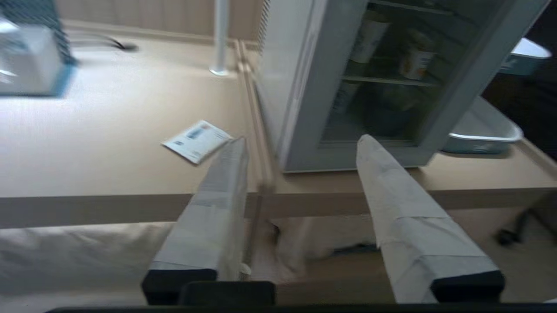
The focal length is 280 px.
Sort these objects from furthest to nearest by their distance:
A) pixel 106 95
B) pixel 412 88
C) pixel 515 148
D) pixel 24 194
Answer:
pixel 515 148 > pixel 106 95 > pixel 412 88 > pixel 24 194

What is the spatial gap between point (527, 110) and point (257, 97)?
212.1 centimetres

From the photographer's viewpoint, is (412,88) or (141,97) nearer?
(412,88)

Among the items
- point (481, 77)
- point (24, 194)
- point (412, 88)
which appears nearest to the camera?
point (24, 194)

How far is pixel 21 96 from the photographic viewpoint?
642 millimetres

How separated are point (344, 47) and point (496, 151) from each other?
678 millimetres

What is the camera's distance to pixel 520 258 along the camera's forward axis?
5.503ft

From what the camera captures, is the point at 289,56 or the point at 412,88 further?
the point at 412,88

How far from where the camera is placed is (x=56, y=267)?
30.67 inches

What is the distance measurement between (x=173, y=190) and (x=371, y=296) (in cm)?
104.5

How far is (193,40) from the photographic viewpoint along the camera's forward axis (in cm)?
99.4

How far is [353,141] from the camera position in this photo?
0.625m

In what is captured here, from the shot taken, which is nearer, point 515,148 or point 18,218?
point 18,218

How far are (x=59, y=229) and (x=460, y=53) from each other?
3.366 ft

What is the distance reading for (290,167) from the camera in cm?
58.8

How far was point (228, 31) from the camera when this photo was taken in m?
1.010

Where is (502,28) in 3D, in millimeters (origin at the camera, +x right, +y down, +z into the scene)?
(372, -218, 462)

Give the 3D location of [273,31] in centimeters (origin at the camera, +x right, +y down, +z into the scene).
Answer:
(-0.7, -28.3, 61.7)

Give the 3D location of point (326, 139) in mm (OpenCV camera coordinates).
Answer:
(110, -47, 636)

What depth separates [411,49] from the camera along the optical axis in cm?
56.0

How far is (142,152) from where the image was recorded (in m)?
0.579

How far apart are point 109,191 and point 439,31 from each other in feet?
2.336

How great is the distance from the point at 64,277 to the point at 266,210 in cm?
63.9
